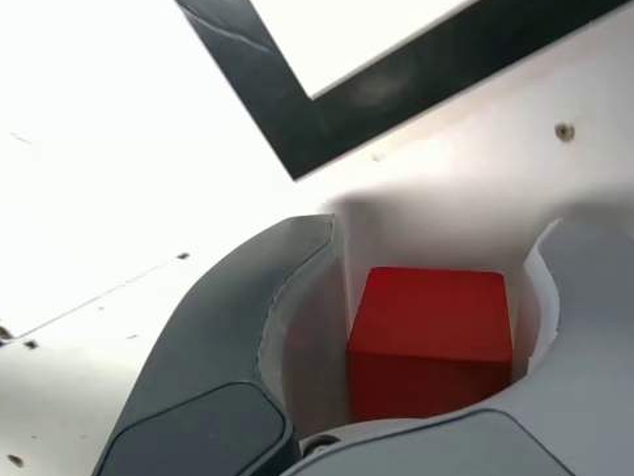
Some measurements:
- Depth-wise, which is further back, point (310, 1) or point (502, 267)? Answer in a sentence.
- Between point (310, 1) and point (502, 267), the greater distance from the camera belongs to point (502, 267).
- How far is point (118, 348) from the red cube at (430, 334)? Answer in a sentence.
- Measured point to point, point (118, 348) and the red cube at (430, 334) are 14.7 centimetres apart.
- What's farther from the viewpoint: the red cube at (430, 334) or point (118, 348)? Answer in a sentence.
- Between the red cube at (430, 334) and point (118, 348), the object deeper in the scene is point (118, 348).
